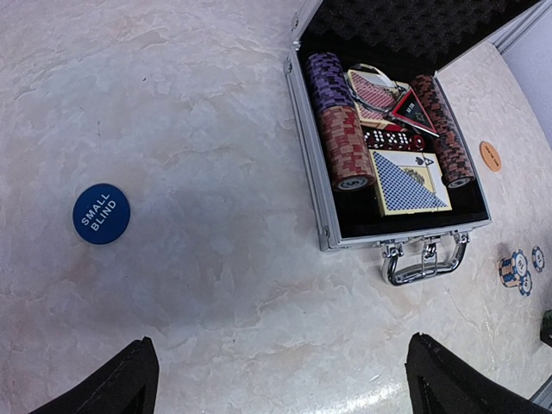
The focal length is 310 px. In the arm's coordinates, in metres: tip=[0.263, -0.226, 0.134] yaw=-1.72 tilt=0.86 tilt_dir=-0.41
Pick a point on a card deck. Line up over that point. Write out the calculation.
Card deck: at (407, 183)
Spot straight below the gripper: (231, 337)
Gap right in the image: about 0.156 m
Gap up in the image: about 0.129 m
Image right, in the arm's axes = (cos(yaw), sin(yaw)) = (cos(-1.72), sin(-1.72)) = (-0.149, -0.989)
Image up, in the arm's axes = (-sin(yaw), cos(yaw)) = (0.989, -0.149)
Move = gap right * image right + gap up * image up = 0.156 * (-0.149, -0.989) + 0.129 * (0.989, -0.149) = (0.104, -0.174) m
Target = tip + move = (0.263, -0.226) + (0.104, -0.174) = (0.367, -0.400) m
Distance to move = sqrt(0.104^2 + (-0.174)^2) = 0.203 m
Lined up before the move (within 0.02 m)? 0.203 >= 0.02, so no
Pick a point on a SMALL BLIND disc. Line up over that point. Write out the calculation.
SMALL BLIND disc: at (101, 214)
Spot straight below the gripper: (231, 337)
Gap right in the image: about -0.107 m
Gap up in the image: about 0.087 m
Image right, in the arm's axes = (cos(yaw), sin(yaw)) = (cos(-1.72), sin(-1.72)) = (-0.149, -0.989)
Image up, in the arm's axes = (-sin(yaw), cos(yaw)) = (0.989, -0.149)
Move = gap right * image right + gap up * image up = -0.107 * (-0.149, -0.989) + 0.087 * (0.989, -0.149) = (0.102, 0.093) m
Target = tip + move = (0.263, -0.226) + (0.102, 0.093) = (0.365, -0.133) m
Distance to move = sqrt(0.102^2 + 0.093^2) = 0.138 m
Lined up before the move (within 0.02 m)? 0.138 >= 0.02, so no
